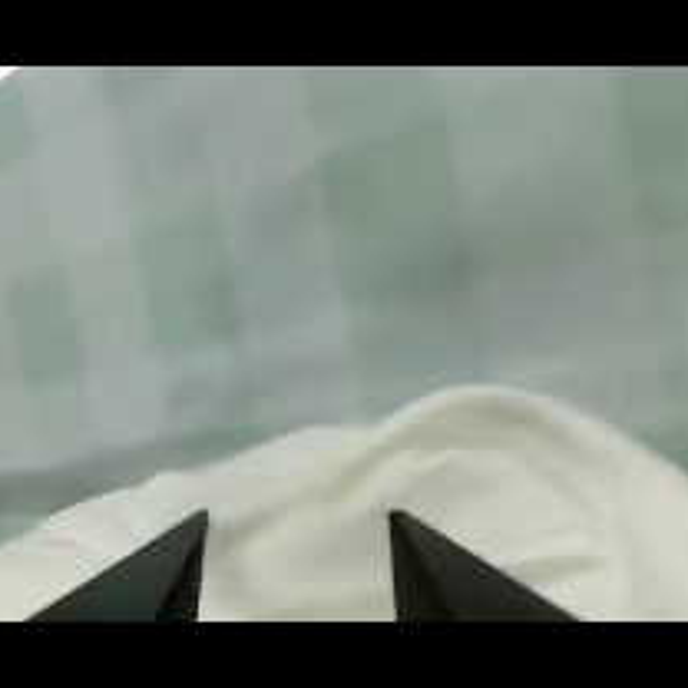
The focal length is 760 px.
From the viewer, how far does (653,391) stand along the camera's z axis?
0.183m

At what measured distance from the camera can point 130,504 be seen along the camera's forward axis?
0.926 ft

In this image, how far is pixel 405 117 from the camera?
0.207 meters

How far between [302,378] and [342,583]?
0.066 m

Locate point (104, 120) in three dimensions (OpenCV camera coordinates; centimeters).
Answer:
(-8.5, -7.9, 26.7)

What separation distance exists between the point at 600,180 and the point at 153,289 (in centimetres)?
15.2

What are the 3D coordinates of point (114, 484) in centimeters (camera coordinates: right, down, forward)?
(-9.1, 5.6, 29.3)

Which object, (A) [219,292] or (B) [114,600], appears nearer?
(B) [114,600]

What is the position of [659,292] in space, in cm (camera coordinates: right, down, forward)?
(7.2, -1.1, 18.0)

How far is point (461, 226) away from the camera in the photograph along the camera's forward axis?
0.203 meters

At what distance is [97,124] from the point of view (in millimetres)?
269

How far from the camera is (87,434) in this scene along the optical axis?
29.7 centimetres

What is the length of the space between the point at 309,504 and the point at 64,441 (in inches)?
4.93

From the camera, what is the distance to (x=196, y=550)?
0.552ft

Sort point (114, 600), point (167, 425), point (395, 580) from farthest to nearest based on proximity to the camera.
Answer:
1. point (167, 425)
2. point (395, 580)
3. point (114, 600)

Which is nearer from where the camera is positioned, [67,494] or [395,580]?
[395,580]

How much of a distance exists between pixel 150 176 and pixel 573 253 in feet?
0.475

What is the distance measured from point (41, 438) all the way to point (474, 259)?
207 millimetres

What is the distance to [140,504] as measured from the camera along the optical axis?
279 millimetres

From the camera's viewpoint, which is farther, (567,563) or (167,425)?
(167,425)

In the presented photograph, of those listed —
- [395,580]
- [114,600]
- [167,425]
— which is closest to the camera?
[114,600]

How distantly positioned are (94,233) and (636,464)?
199 millimetres

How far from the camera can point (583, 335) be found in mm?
190
